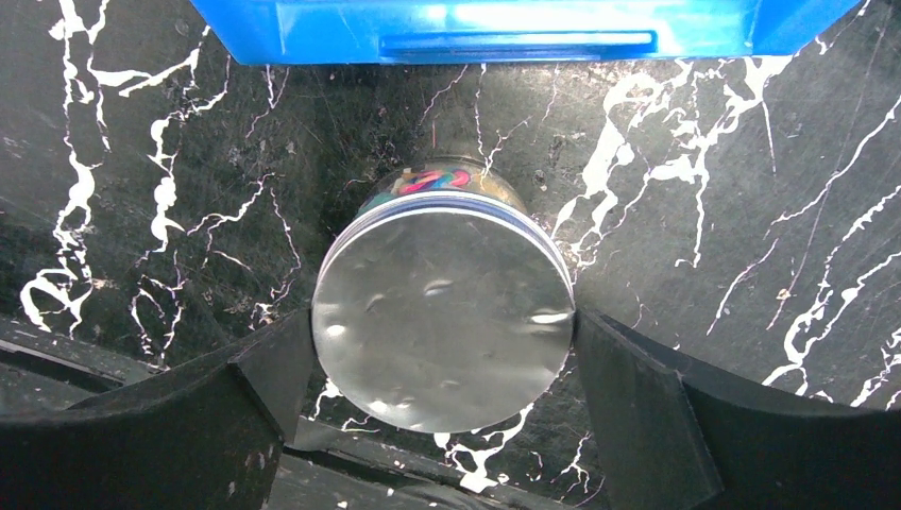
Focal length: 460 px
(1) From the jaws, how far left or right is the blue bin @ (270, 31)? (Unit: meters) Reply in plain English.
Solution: From here, 0.043 m to the left.
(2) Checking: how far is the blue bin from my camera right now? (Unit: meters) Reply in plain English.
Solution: Its depth is about 0.114 m.
